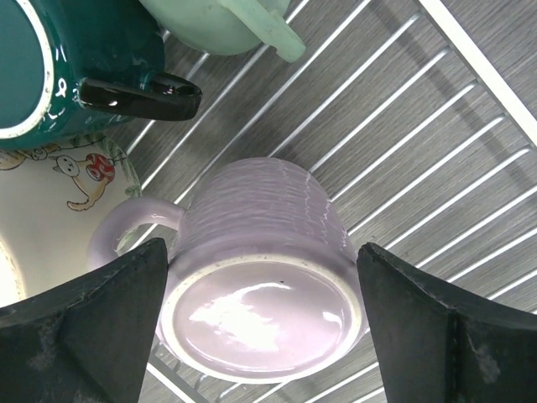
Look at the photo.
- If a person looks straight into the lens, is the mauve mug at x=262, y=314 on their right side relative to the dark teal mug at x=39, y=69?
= no
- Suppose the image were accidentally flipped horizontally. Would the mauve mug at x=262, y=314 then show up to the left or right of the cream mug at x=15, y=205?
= left
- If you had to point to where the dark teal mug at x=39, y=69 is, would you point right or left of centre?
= left
